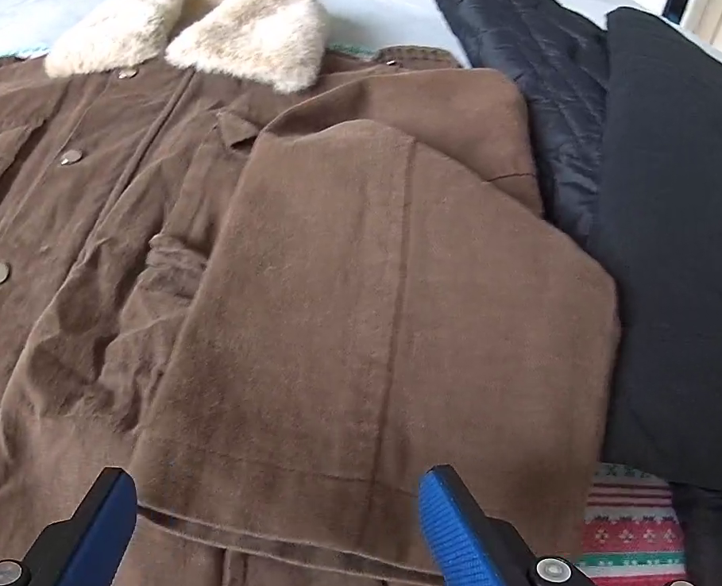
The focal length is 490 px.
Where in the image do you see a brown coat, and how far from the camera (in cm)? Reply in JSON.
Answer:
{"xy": [136, 297], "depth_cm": 22.2}

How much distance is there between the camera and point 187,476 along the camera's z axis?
145 millimetres

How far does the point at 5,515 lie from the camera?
0.481 feet

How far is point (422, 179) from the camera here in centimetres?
22.9

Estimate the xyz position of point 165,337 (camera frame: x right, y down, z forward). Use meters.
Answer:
(-0.086, 0.019, 0.205)

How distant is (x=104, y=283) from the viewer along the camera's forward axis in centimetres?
22.6

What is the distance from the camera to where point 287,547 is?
5.76 inches

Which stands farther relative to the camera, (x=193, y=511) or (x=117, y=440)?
(x=117, y=440)

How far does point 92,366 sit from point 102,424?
1.20 inches

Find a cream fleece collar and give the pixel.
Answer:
[191,27]

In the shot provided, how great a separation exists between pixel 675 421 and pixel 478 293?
97 millimetres

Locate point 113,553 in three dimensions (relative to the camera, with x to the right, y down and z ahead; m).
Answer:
(-0.047, 0.051, 0.078)

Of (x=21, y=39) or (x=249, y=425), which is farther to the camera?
(x=21, y=39)

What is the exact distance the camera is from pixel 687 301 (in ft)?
0.589

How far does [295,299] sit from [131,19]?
34.7cm

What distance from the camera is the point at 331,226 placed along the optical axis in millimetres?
220

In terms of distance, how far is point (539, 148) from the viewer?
32.6 cm

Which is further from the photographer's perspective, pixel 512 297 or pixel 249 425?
pixel 512 297

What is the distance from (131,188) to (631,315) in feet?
0.915
